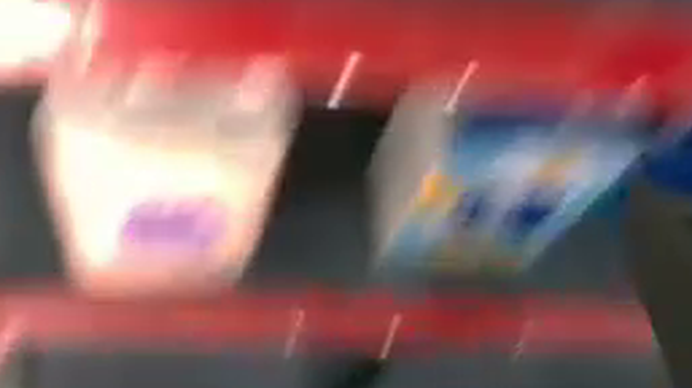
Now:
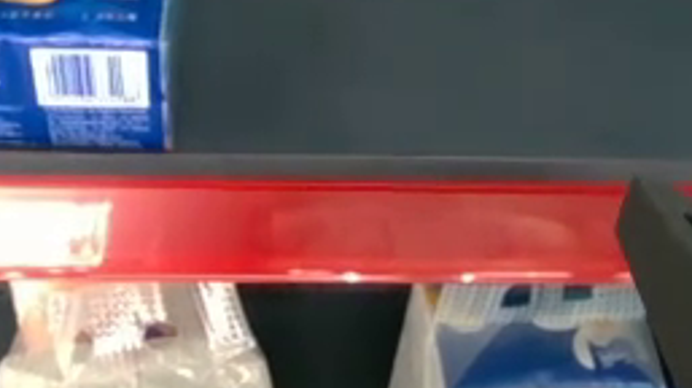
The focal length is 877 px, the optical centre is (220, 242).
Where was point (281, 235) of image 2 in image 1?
[317, 45]
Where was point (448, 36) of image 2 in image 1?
out of view
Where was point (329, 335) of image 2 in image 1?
hidden
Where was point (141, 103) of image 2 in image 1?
out of view
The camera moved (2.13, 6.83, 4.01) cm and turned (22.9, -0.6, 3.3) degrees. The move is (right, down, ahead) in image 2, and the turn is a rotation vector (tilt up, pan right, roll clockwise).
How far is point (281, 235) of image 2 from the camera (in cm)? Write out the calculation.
Match in image 1: (317, 45)
Lens distortion: small
Without the rotation = (317, 45) rotated by (-22.9, 0.6, -3.3) degrees = (324, 395)
Shift in y = 395 - 235 = 160 px
Pixels from centre = 395 - 242 = 153 px
Depth = (focal length * move down - pixels from centre * move ahead) / shift = (877 * 6.83 - 153 * 4.01) / 160 = (5989.91 - 613.53) / 160 = 5376.38 / 160 = 33.6 cm
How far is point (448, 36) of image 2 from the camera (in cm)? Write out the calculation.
Match in image 1: out of view, so can't triangulate
Depth by eye: about 39.7 cm
